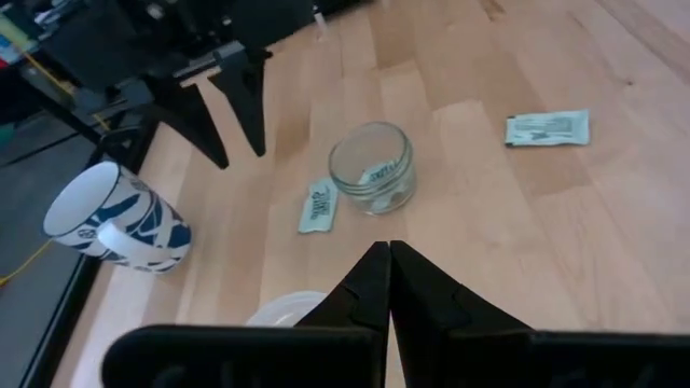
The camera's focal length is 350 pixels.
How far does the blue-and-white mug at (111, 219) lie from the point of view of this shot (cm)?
30.0 centimeters.
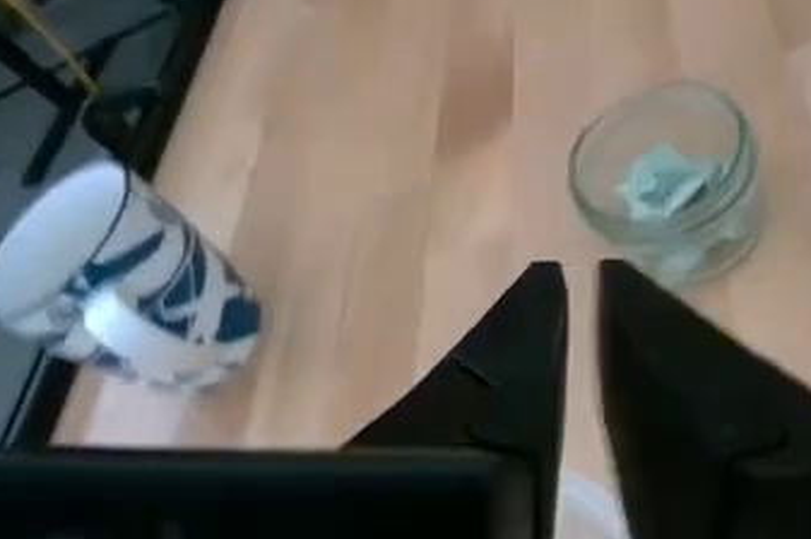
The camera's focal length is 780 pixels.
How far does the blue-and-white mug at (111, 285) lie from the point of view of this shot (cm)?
32.7 centimeters.
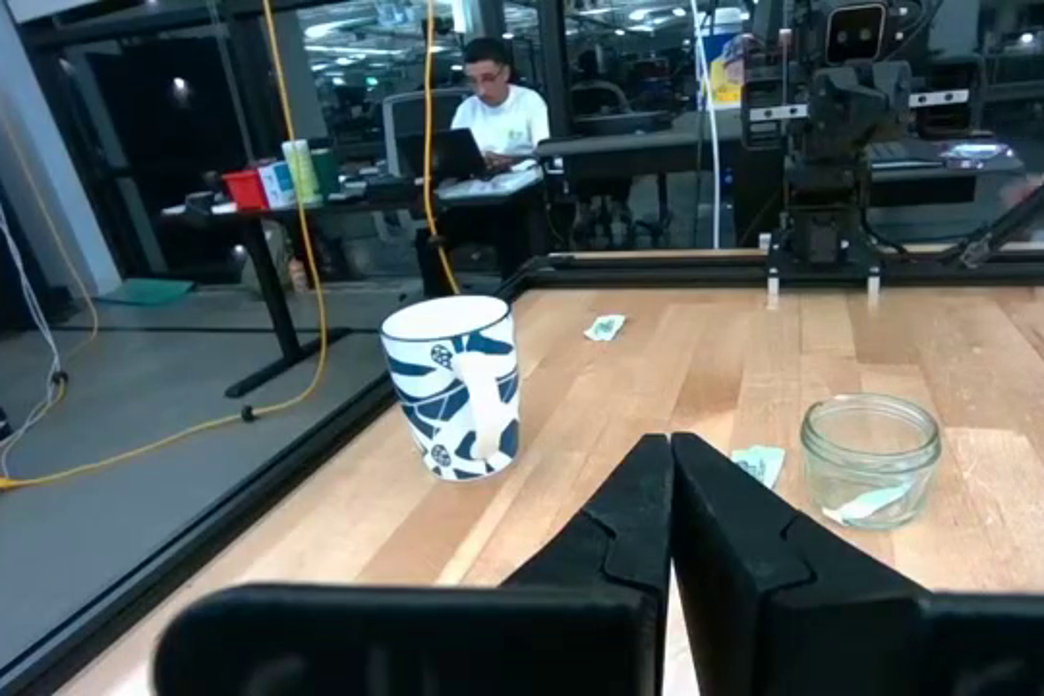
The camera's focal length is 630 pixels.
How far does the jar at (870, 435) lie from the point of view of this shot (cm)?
37.6 centimeters.
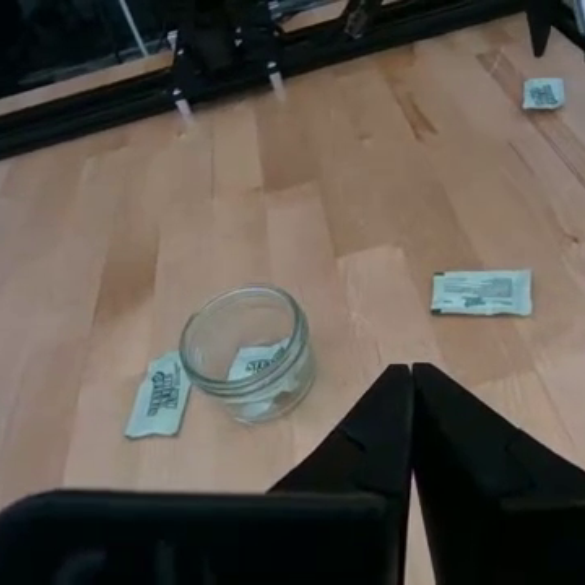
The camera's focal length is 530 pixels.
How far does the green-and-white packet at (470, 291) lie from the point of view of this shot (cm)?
33.7 centimeters.
